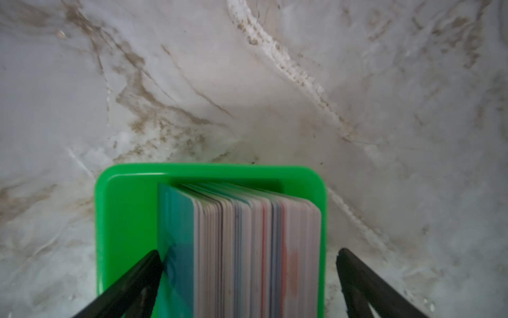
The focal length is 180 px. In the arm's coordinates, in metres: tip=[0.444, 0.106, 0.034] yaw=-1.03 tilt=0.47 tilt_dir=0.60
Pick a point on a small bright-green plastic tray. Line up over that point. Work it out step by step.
Small bright-green plastic tray: at (127, 180)
Going straight down, the gripper lands at: (248, 259)
Gap right in the image ≈ -0.050 m
Gap up in the image ≈ 0.042 m
Image right, in the arm's axes = (cos(yaw), sin(yaw)) = (cos(-1.03), sin(-1.03)) = (0.515, -0.857)
Image up, in the arm's axes = (-sin(yaw), cos(yaw)) = (0.857, 0.515)
Move = gap right × image right + gap up × image up = -0.050 × (0.515, -0.857) + 0.042 × (0.857, 0.515) = (0.010, 0.064) m
Goal = tip + move = (0.444, 0.106) + (0.010, 0.064) = (0.454, 0.170) m
Distance to move = √(0.010² + 0.064²) = 0.065 m
Lined up already (within 0.02 m)? 0.065 ≥ 0.02, so no
